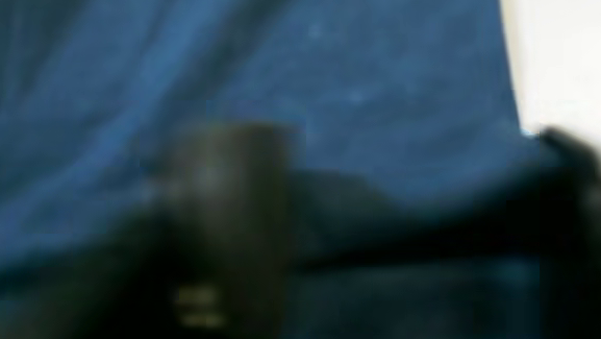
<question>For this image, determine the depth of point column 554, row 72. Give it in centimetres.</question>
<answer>Point column 554, row 72 sits about 12.7 cm away.</answer>
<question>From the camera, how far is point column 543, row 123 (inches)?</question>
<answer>Around 4.8 in.</answer>
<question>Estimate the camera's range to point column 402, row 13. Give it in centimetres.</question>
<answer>12.7 cm.</answer>
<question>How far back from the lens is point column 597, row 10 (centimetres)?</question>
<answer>Roughly 12.9 cm from the viewpoint.</answer>
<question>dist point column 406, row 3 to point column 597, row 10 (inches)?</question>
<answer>Straight line: 1.8 in.</answer>
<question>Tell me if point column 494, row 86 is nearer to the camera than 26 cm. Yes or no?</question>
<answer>Yes.</answer>
